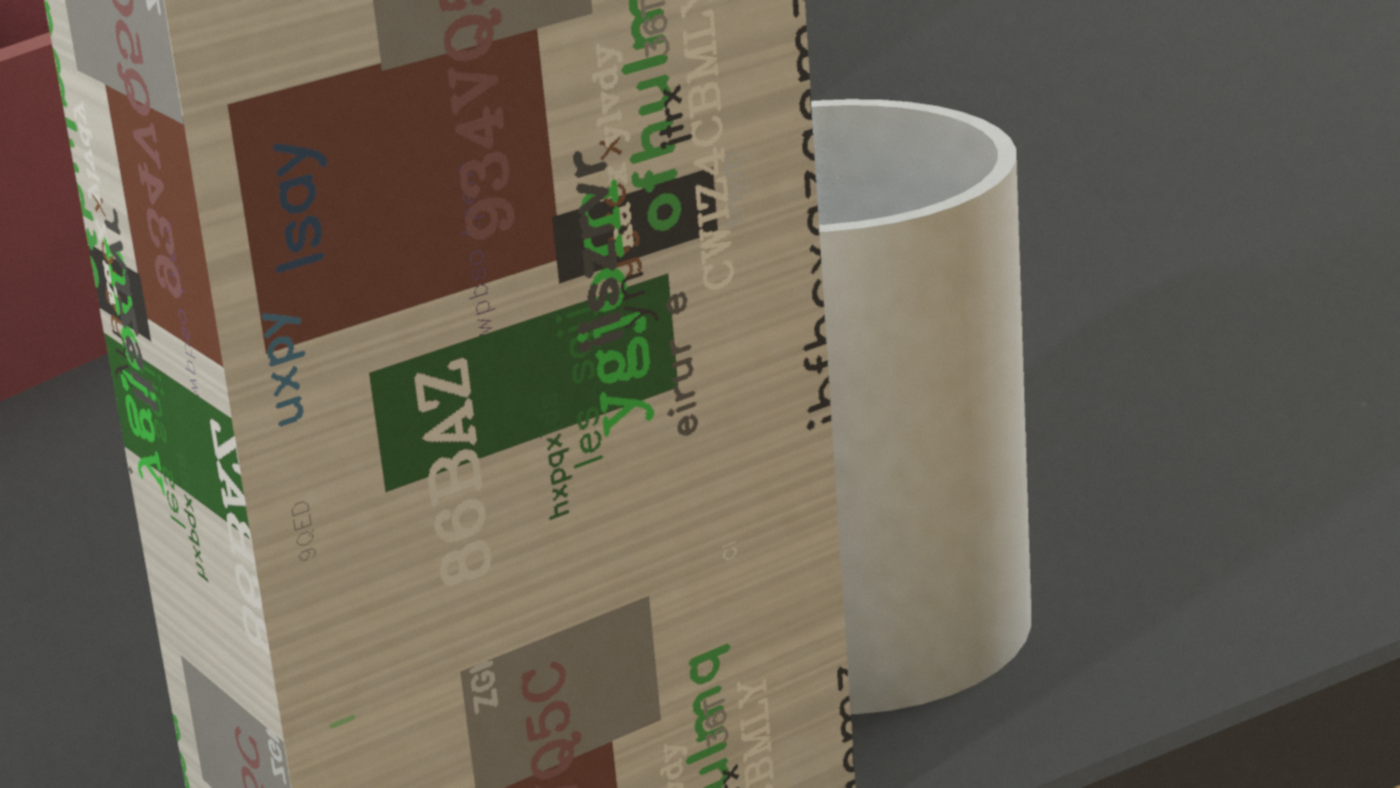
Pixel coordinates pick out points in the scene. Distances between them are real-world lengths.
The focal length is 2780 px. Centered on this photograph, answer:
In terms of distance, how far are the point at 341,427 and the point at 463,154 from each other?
0.129 feet

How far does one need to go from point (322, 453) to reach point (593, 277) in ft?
0.150

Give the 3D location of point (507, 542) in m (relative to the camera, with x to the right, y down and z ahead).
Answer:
(-0.027, 0.021, 0.387)

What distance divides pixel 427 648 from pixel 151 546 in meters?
0.044

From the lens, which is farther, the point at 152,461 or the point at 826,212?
the point at 826,212

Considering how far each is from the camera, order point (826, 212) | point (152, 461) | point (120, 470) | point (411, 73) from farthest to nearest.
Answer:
point (120, 470) > point (826, 212) > point (152, 461) > point (411, 73)

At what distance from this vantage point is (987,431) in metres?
0.464

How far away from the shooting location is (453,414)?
37.5 cm

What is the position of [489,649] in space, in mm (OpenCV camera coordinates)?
(-30, 36, 391)

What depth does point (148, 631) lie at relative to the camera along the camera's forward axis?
0.521 meters

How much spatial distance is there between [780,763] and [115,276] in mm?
130

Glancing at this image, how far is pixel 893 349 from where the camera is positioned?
447 mm

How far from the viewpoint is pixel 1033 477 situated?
1.806 feet

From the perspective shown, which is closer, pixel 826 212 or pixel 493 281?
pixel 493 281

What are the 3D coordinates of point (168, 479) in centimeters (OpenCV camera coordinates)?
(-7.3, 1.2, 38.2)

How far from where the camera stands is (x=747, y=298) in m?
0.399

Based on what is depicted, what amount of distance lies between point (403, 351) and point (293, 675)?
4.6 cm

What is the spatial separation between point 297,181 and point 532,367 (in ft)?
0.154

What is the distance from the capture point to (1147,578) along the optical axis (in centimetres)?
50.9

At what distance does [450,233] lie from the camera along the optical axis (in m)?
0.367

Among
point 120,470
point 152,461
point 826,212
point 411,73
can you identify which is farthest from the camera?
point 120,470

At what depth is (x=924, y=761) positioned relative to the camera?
458 millimetres
